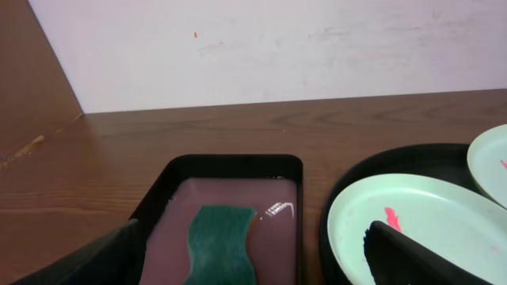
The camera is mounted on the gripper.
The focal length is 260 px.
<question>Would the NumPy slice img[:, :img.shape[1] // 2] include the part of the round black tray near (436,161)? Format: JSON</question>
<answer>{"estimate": "no"}</answer>
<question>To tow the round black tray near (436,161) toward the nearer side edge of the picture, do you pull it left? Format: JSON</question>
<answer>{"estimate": "no"}</answer>
